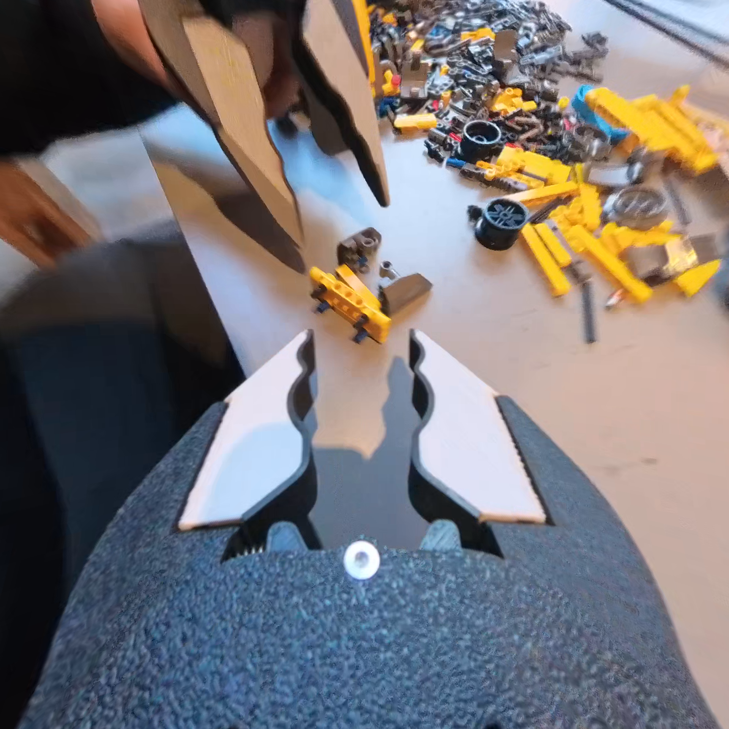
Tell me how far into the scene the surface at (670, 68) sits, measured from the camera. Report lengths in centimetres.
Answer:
It's about 33.0 cm away.
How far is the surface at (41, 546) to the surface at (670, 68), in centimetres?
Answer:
~68.6 cm
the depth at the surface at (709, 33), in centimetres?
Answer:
Estimated at 36.1 cm.
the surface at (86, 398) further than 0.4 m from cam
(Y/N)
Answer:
N
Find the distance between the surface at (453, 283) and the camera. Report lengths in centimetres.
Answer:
I'd estimate 21.1 cm.
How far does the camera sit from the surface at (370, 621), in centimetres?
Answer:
Around 4.5 cm.
